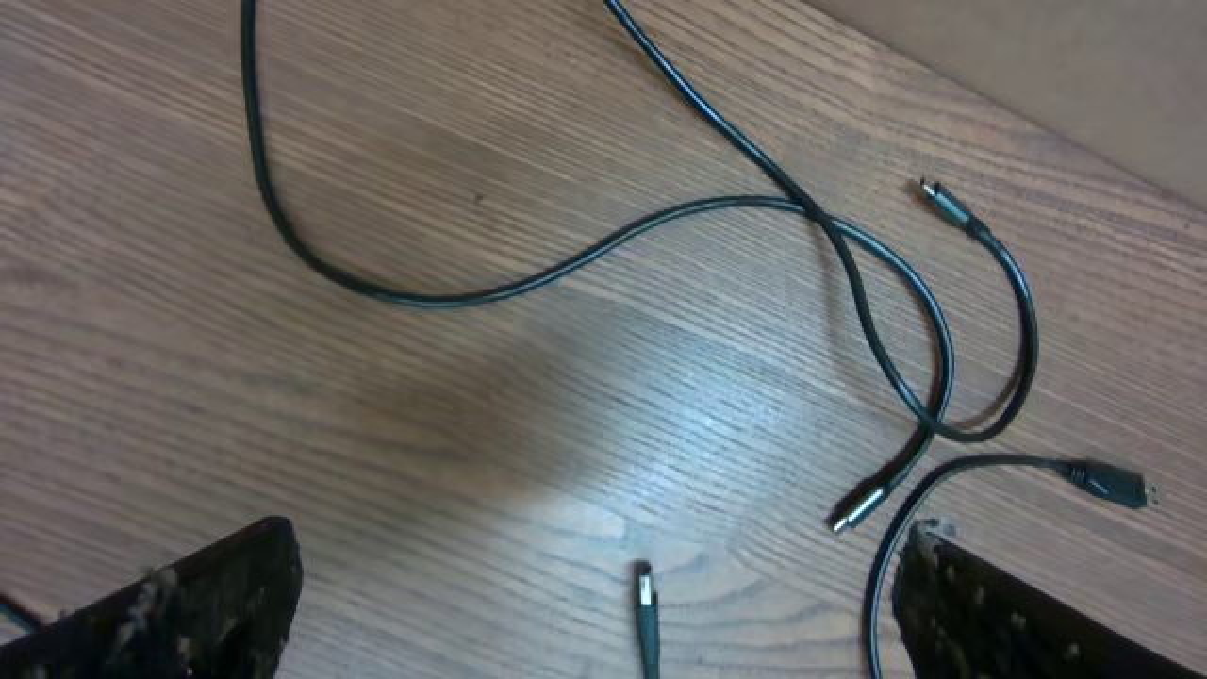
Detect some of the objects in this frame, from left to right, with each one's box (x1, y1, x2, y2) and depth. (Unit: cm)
black USB cable: [636, 562, 660, 679], 26.4 cm
black USB cable: [862, 455, 1158, 679], 28.6 cm

